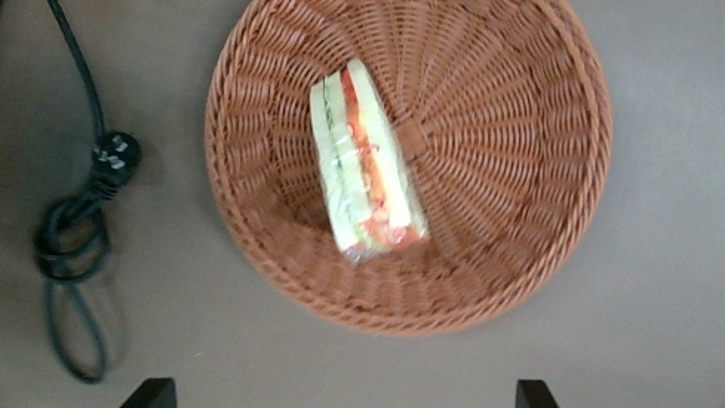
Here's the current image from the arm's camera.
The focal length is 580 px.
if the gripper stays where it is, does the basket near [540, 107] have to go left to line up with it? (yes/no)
yes
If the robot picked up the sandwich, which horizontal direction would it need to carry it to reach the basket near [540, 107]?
right
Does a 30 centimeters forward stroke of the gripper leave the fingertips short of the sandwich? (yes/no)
no
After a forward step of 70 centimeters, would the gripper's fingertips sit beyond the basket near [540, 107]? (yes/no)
yes
